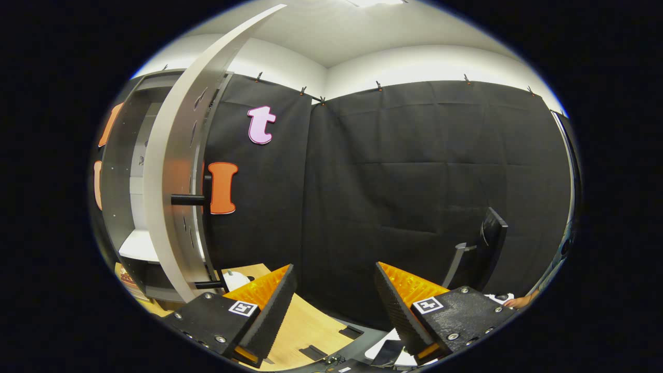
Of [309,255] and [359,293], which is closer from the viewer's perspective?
[359,293]

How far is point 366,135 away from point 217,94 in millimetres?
743

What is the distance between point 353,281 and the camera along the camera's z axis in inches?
30.57

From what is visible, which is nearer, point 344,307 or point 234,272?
point 234,272

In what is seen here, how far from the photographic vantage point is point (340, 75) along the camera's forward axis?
5.355ft

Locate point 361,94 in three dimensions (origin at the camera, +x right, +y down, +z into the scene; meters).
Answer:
(0.198, -0.701, 0.923)

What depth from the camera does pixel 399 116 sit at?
73.7cm

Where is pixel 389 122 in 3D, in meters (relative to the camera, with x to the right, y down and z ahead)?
(0.307, -0.387, 0.768)

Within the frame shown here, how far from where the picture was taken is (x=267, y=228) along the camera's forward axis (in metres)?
0.882

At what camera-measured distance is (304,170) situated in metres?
1.093

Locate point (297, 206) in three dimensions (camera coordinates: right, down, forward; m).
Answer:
(-0.222, 0.147, 1.047)

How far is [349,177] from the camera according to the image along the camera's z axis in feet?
2.872

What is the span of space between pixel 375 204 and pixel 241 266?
2.778 feet

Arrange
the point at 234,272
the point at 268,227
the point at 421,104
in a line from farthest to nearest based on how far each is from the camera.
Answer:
the point at 268,227 → the point at 421,104 → the point at 234,272

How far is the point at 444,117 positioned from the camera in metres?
0.589

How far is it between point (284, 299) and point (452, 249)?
712 millimetres

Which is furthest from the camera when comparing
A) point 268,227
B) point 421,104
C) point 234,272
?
point 268,227

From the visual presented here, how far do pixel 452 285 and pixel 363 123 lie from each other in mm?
1093

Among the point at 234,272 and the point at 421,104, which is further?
the point at 421,104

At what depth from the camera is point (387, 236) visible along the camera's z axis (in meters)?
0.699

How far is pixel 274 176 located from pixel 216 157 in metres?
0.370

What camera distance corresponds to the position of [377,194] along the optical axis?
2.503 feet

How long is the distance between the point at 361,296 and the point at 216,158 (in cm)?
114.6
